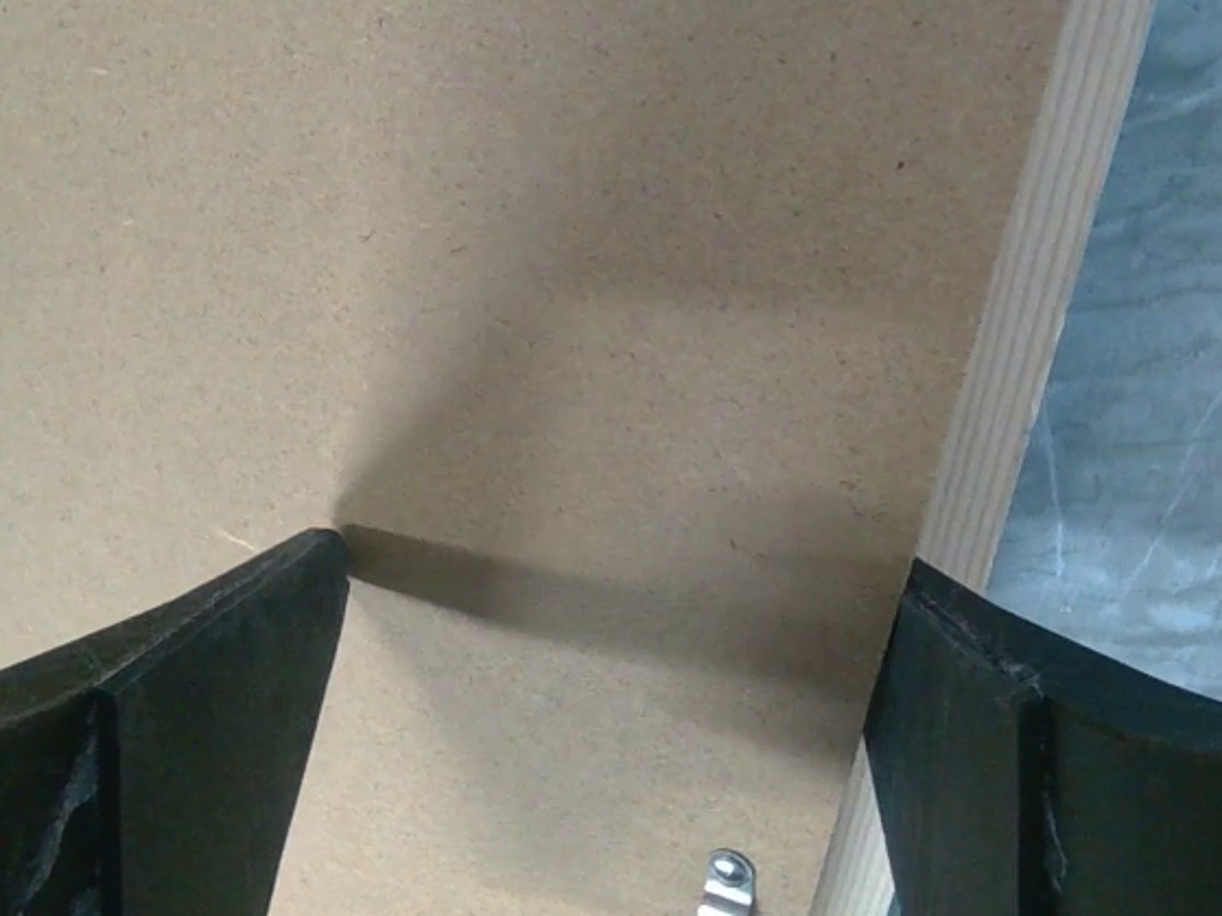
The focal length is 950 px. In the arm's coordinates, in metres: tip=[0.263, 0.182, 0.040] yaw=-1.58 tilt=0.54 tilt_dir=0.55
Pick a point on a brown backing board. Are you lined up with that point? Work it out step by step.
Brown backing board: at (447, 230)
Going straight down, the gripper lands at: (592, 551)
Gap right in the picture ≈ -0.016 m
Gap up in the picture ≈ 0.051 m
Picture right, in the arm's axes = (cos(yaw), sin(yaw)) = (cos(-1.58), sin(-1.58)) = (-0.009, -1.000)
Picture up, in the arm's axes = (-sin(yaw), cos(yaw)) = (1.000, -0.009)
Move = gap right · picture right + gap up · picture up = -0.016 · (-0.009, -1.000) + 0.051 · (1.000, -0.009) = (0.051, 0.016) m
New position = tip + move = (0.263, 0.182) + (0.051, 0.016) = (0.314, 0.198) m
Length of the move = √(0.051² + 0.016²) = 0.053 m
Lined up (within 0.02 m)? 0.053 ≥ 0.02, so no
